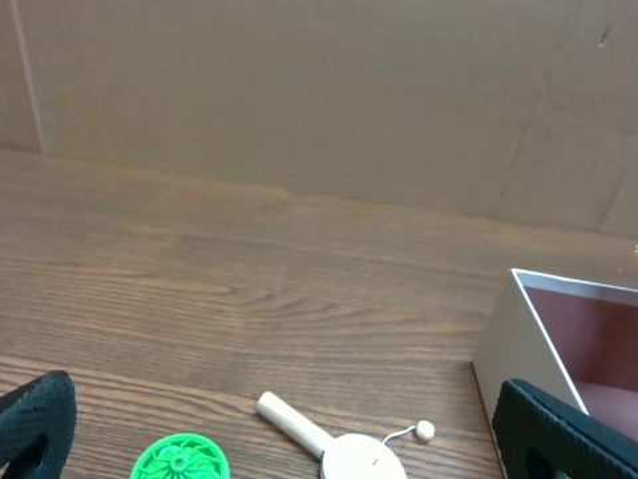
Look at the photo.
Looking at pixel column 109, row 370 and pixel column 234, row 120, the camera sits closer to pixel column 109, row 370.
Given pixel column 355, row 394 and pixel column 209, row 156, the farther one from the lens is pixel column 209, row 156.
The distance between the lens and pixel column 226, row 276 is 42cm.
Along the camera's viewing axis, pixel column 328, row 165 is 60cm out.
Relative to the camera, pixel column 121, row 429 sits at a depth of 26cm.
